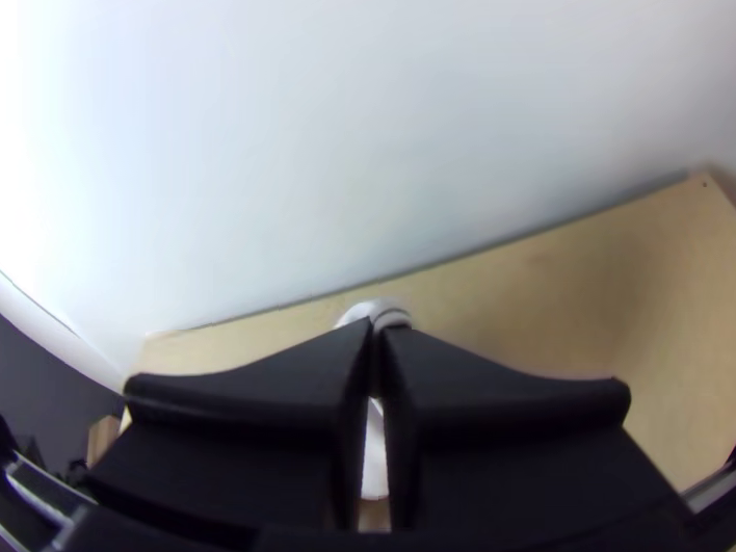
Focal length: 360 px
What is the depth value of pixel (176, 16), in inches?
about 9.7 inches
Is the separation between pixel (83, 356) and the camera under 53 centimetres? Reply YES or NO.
NO
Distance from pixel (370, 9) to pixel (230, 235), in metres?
about 0.363 metres
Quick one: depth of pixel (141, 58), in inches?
about 10.8 inches
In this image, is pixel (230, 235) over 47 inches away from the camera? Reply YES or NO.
NO
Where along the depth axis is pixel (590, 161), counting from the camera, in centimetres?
about 39.0 centimetres
